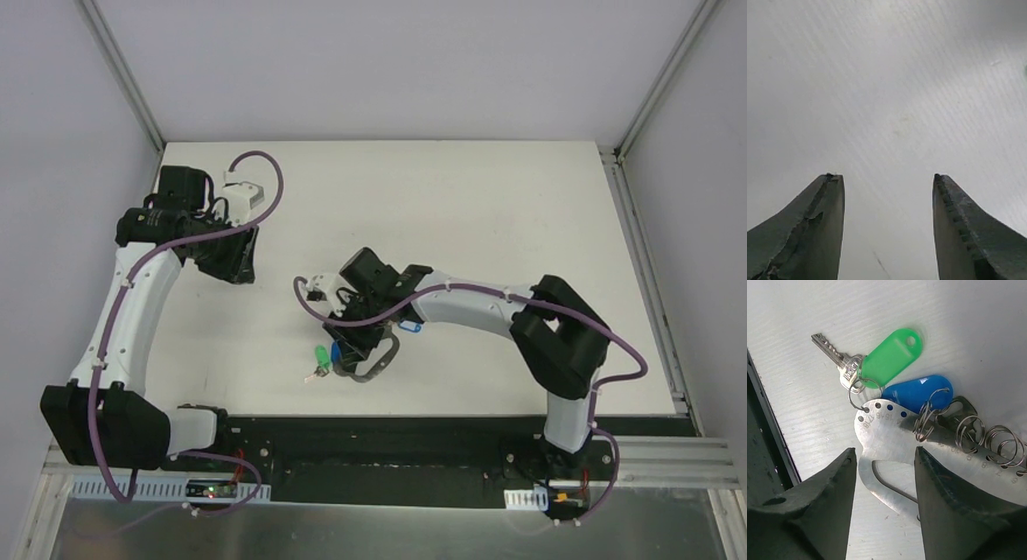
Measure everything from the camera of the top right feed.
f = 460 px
Estimate how far from the lens the point at (943, 57) is. [centimetres] Tell me briefly.
Looks like 31.9 cm.
Need depth of the point at (911, 278) from the camera. [centimetres] Tell me briefly.
Approximately 38.6 cm.
When you look at this photo, can you tell me which of the two, the point at (753, 14) or the point at (888, 175), is positioned farther away from the camera that took it? Tell me briefly.
The point at (888, 175), by depth.
Depth estimate for the point at (984, 109), please. [centimetres] Tell me briefly.
Close to 33.6 cm.
Quick one: depth of the point at (771, 116)? [centimetres] Tell me briefly.
About 32.4 cm.
Depth to the point at (1014, 5), please. [centimetres] Tell me briefly.
Roughly 31.0 cm.
